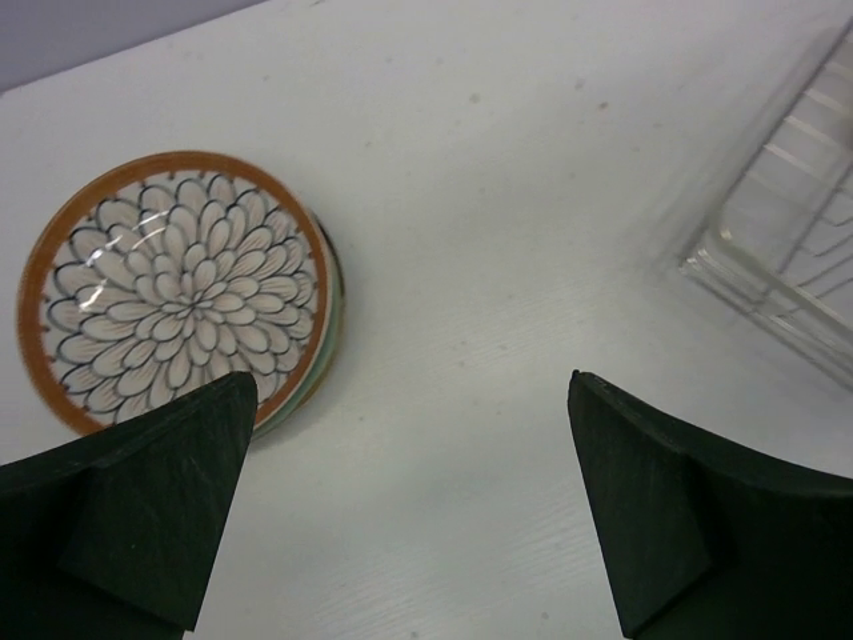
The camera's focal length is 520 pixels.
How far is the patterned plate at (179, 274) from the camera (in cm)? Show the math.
Real size ≈ 19.9 cm
Edge pixels: (18, 297), (333, 285)
Size in the image = sqrt((333 - 18)^2 + (297 - 285)^2) = 315 px
Depth = focal length * real size / size in the image = 520 * 19.9 / 315 = 32.9 cm
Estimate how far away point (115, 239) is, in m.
0.351
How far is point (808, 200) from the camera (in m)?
0.412
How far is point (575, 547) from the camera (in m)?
0.368
